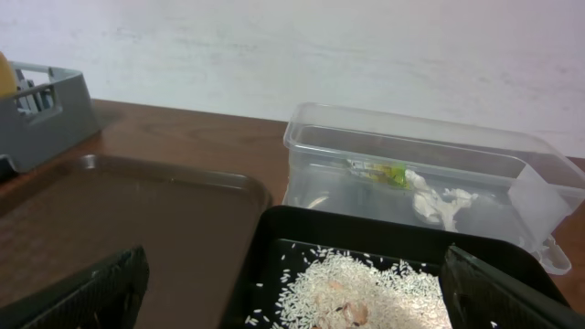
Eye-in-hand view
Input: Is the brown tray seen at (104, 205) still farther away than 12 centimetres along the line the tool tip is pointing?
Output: yes
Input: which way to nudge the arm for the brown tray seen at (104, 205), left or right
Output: left
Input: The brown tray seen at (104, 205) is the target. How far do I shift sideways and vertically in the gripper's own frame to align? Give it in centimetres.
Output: left 22.4 centimetres and down 12.2 centimetres
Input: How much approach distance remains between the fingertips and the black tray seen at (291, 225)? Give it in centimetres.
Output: 19.4 centimetres
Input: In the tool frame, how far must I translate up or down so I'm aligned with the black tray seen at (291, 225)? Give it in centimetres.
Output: down 12.4 centimetres
